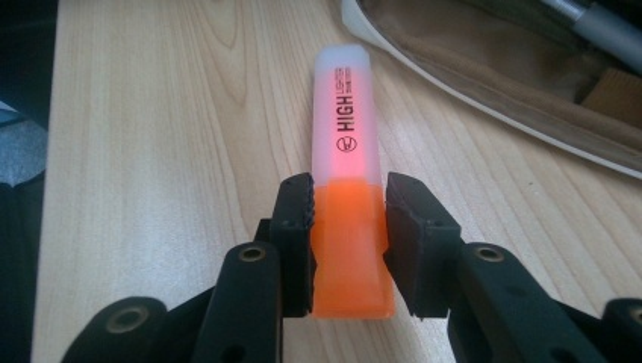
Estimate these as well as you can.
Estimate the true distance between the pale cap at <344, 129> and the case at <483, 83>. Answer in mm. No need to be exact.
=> 76 millimetres
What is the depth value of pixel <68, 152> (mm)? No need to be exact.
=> 159 millimetres
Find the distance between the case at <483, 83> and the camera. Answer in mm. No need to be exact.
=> 142 millimetres
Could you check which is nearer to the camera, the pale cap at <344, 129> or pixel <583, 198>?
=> the pale cap at <344, 129>
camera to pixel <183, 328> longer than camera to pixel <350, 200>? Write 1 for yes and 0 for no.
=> 0
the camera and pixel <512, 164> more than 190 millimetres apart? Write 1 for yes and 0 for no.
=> 0
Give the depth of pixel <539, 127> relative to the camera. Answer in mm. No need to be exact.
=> 132 millimetres
